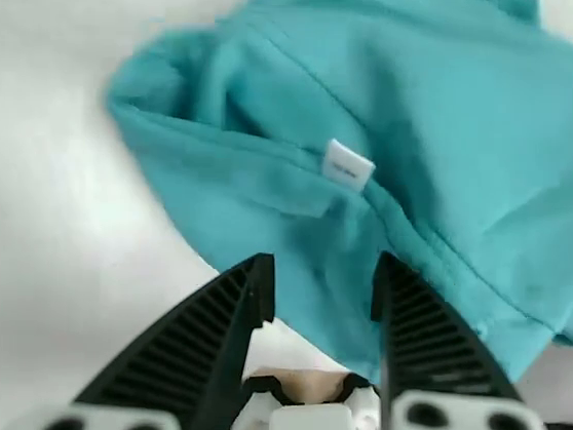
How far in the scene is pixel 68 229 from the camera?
0.211 metres

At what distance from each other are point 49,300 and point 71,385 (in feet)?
0.195

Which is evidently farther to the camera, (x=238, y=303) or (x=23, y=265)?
(x=23, y=265)

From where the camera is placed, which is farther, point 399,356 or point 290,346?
point 290,346

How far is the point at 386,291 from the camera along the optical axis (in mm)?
114

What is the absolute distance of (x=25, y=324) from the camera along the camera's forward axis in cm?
23.7

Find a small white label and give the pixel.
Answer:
(347, 165)

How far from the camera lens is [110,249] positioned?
0.708 feet

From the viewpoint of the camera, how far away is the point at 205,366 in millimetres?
92

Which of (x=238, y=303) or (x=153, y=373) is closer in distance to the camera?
(x=153, y=373)

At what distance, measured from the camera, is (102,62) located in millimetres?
175

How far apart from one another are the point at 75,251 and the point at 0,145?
55mm

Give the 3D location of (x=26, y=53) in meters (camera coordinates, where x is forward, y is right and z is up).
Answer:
(0.175, -0.097, 0.060)

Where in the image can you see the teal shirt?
[379, 131]

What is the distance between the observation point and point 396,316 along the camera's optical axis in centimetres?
10.3

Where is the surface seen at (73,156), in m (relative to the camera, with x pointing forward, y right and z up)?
(0.195, -0.088, 0.024)

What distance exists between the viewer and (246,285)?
0.117 metres

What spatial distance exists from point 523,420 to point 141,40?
0.165 meters
